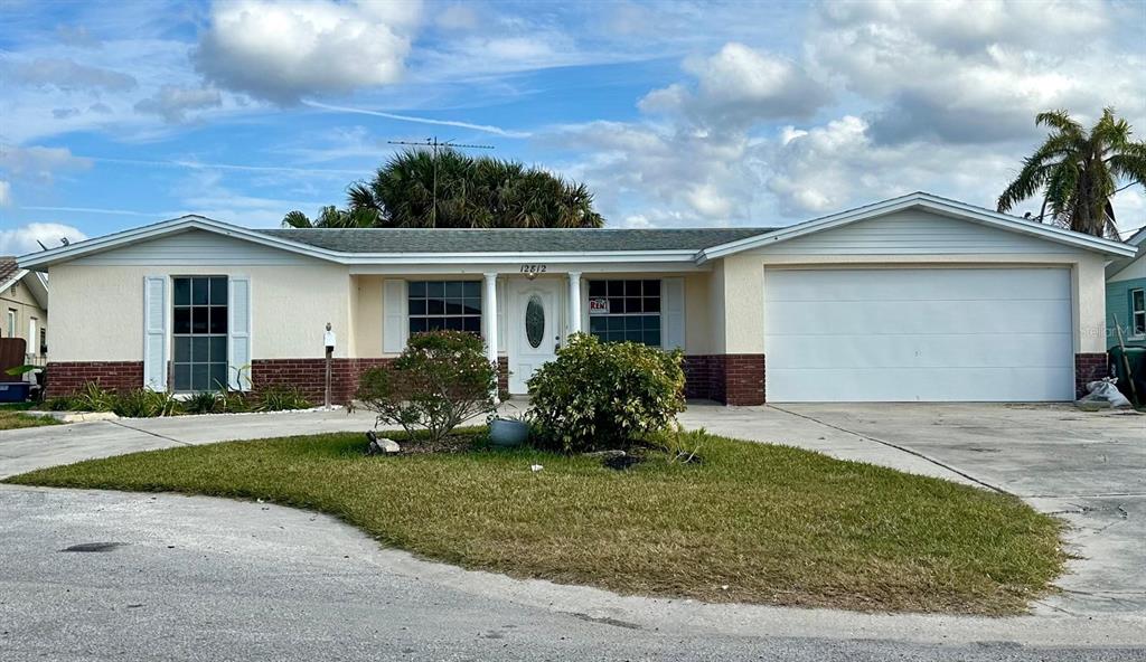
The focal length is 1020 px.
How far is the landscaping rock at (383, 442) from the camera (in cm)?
1094.5
